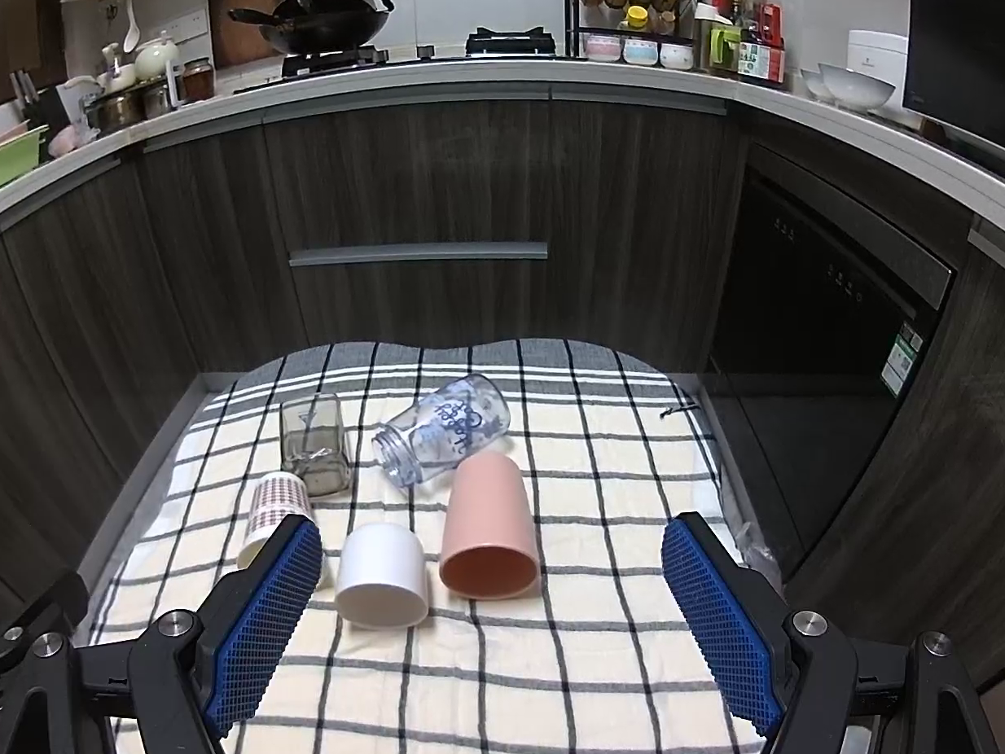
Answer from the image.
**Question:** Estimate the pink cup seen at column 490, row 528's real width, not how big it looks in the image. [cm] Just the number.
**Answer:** 6.8

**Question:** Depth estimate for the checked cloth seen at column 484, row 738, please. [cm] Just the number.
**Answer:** 28.2

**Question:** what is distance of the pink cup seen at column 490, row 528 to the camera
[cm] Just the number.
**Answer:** 34.9

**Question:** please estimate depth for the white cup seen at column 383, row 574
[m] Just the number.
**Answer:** 0.324

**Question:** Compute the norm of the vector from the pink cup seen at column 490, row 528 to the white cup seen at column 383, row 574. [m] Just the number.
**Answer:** 0.083

